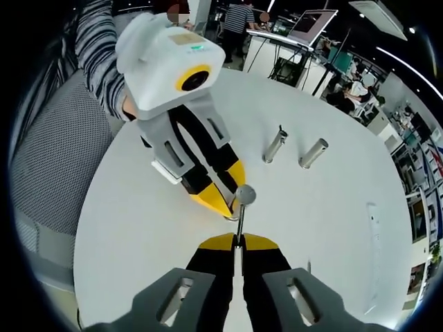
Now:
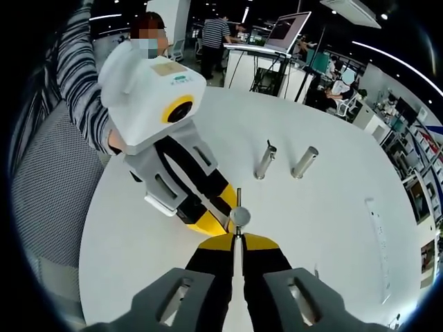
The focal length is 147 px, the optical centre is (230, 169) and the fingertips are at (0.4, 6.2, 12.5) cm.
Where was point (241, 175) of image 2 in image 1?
[250, 157]
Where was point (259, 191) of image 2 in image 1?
[265, 175]
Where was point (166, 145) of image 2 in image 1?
[180, 114]
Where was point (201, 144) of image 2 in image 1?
[215, 117]
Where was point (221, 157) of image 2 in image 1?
[233, 136]
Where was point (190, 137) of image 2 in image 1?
[204, 109]
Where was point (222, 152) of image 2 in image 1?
[234, 133]
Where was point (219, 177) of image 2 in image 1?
[229, 151]
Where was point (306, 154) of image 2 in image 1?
[316, 145]
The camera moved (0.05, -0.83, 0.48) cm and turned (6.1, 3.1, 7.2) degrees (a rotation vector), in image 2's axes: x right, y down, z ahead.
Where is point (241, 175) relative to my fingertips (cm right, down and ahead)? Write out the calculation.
Match in image 1: (250, 157)
Lens distortion: small
Without the rotation = (250, 157) rotated by (-6.1, -3.1, -7.2) degrees = (241, 171)
Shift in y = 171 − 175 = -4 px, too small to triangulate
Depth by eye ≈ 23.6 cm
Right of the camera = (x − centre x) × depth / focal length = (241 − 230) × 23.6 / 147 = 1.8 cm
Down from the camera = (y − centre y) × depth / focal length = (175 − 169) × 23.6 / 147 = 1.0 cm
Offset = (right, down, depth) − fingertips = (1.8, 1.0, 23.6) − (0.4, 6.2, 12.5) = (1.4, -5.2, 11.1) cm
Between the fingers? no
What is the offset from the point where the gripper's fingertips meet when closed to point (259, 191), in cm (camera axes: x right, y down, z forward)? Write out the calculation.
Match in image 1: (265, 175)
Lens distortion: small
Without the rotation = (265, 175) rotated by (-6.1, -3.1, -7.2) degrees = (258, 187)
Shift in y = 187 − 191 = -4 px, too small to triangulate
Depth by eye ≈ 22.1 cm
Right of the camera ≈ 4.4 cm
Down from the camera ≈ 3.5 cm
Offset = (right, down, depth) − fingertips = (4.4, 3.5, 22.1) − (0.4, 6.2, 12.5) = (4.0, -2.7, 9.6) cm
Between the fingers? no
